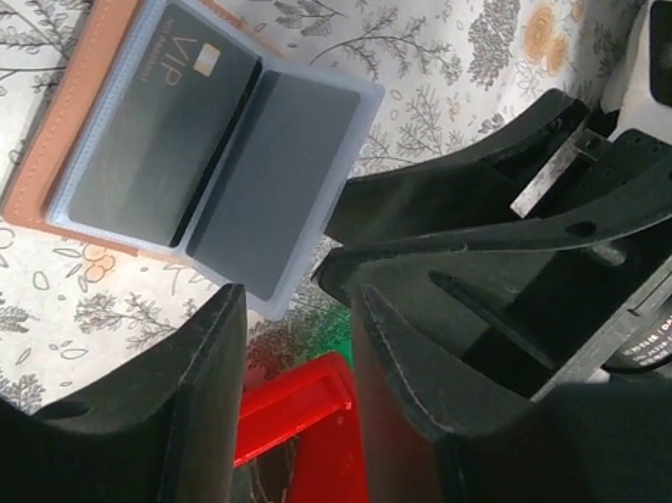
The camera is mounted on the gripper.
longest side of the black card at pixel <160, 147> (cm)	8.7
